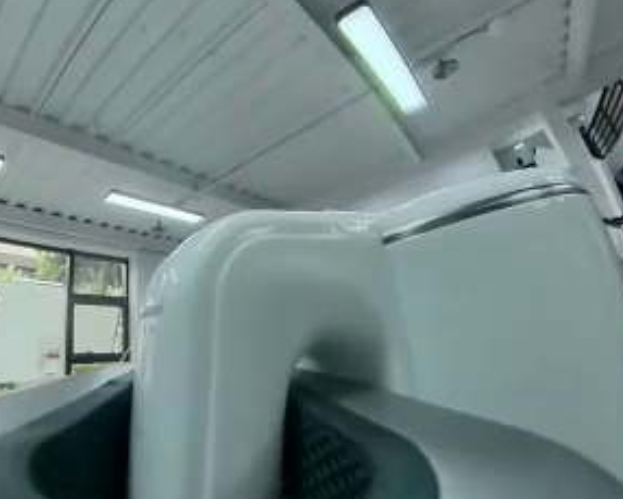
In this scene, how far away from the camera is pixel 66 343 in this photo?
3.504 m

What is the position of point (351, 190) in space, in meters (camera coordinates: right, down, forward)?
(0.524, -0.733, 4.246)

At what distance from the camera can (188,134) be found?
8.566 ft

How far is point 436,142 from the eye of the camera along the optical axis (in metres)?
3.742

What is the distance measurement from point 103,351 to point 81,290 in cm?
93.4

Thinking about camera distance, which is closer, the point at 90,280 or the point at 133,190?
the point at 133,190

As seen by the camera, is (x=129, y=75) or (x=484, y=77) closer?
(x=129, y=75)

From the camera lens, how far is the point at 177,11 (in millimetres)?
1486

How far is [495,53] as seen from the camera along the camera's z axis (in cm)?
253.6

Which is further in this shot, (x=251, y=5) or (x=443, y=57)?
(x=443, y=57)

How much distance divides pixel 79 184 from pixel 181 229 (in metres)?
1.821

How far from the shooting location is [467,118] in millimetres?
3450

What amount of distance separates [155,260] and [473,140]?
464.6cm

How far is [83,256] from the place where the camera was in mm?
3953

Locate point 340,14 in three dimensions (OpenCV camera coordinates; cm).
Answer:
(22.4, -120.7, 151.0)

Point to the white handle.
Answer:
(208,467)

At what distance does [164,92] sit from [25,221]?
2.768 metres

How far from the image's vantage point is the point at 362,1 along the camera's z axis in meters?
1.458
